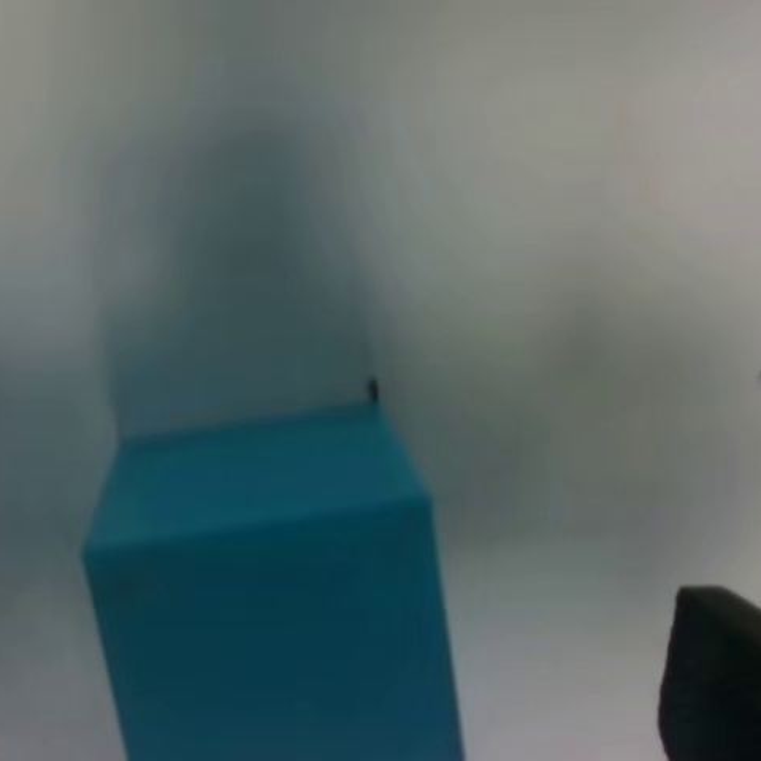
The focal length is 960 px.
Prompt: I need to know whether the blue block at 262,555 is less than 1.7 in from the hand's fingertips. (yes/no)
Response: yes

